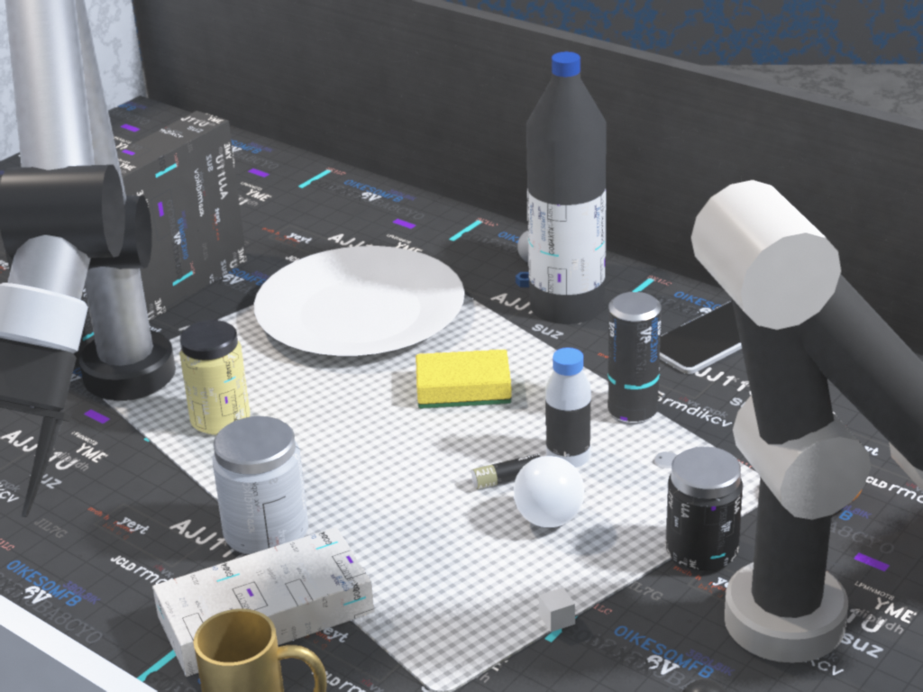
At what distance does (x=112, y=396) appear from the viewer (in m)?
1.769

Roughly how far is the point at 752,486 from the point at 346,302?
0.562m

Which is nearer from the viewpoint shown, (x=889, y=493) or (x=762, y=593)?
(x=762, y=593)

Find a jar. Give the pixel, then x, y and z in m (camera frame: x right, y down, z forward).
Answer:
(704, 508), at (0.218, 0.146, 1.458)

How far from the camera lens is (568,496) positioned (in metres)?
1.528

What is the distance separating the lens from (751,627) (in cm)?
139.7

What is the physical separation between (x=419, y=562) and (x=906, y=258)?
0.660 metres

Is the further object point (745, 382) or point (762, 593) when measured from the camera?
point (745, 382)

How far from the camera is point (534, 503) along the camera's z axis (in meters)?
1.528

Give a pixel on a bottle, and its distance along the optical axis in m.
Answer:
[566,198], 1.788 m

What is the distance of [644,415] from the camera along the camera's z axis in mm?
1696

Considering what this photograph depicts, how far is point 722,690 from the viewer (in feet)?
4.355

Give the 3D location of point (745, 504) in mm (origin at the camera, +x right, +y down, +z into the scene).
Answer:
(277, 154, 1584)

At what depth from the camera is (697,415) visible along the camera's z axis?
1.715 m

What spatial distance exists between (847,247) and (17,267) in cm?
94.2

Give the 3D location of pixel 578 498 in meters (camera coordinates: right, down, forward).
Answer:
(0.110, 0.145, 1.537)

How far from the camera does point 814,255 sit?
1182mm

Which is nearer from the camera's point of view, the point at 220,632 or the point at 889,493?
the point at 220,632

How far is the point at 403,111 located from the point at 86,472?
0.737 m
